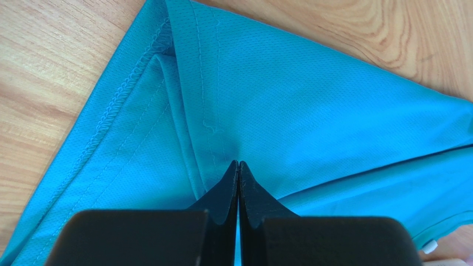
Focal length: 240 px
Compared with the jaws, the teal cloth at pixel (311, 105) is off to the right.
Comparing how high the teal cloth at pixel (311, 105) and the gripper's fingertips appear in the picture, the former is higher.
